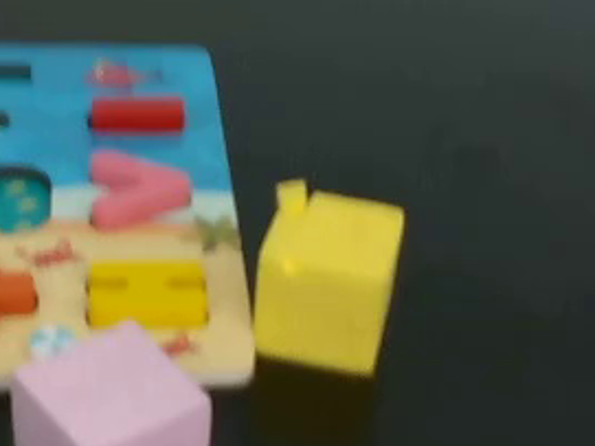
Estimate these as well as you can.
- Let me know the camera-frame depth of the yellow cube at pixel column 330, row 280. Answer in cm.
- Approximately 32.2 centimetres.
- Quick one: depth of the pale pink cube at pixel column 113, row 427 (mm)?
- Somewhere near 266 millimetres.
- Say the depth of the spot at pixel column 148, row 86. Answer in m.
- 0.438 metres or so.
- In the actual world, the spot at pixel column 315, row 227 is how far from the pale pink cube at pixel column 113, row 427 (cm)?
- Best guess: 8.9 centimetres.
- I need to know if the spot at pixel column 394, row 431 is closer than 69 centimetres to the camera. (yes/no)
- yes
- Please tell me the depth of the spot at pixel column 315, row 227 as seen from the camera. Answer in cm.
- 33.3 centimetres or so.
